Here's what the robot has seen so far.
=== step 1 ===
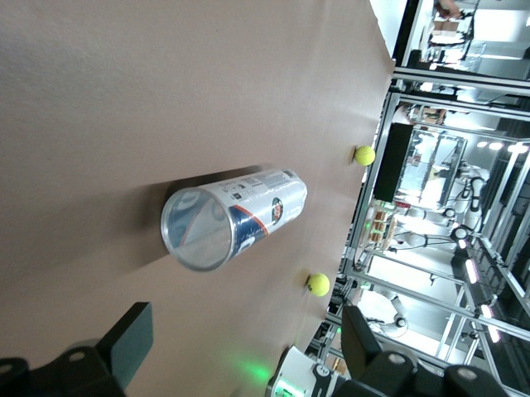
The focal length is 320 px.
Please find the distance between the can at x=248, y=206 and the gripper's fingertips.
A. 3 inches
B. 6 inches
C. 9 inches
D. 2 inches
B
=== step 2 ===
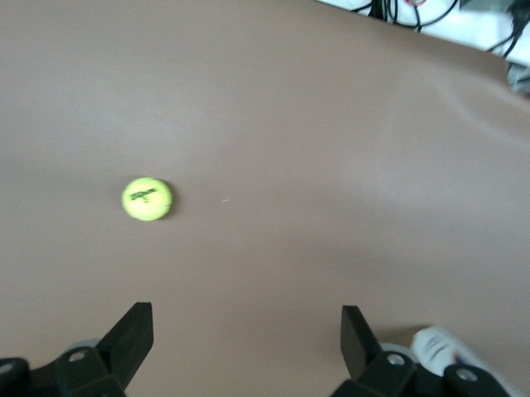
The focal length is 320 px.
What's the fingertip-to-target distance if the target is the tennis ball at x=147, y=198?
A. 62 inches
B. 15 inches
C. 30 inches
B
